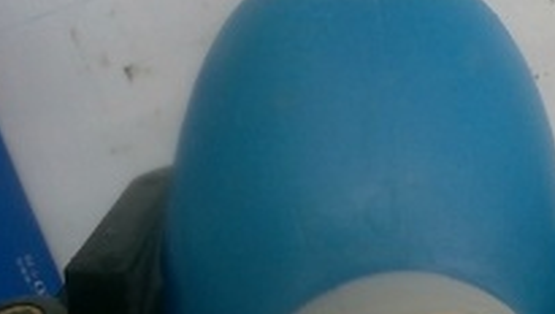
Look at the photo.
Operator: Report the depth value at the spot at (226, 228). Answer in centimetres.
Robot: 7.7 centimetres
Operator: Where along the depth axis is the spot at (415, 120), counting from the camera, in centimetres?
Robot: 7.8 centimetres
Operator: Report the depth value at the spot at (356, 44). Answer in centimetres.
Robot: 8.3 centimetres
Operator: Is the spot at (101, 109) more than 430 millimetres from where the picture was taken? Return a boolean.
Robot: false
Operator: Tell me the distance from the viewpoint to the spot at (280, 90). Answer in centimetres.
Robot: 8.1 centimetres
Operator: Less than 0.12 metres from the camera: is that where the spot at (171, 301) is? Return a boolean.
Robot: true
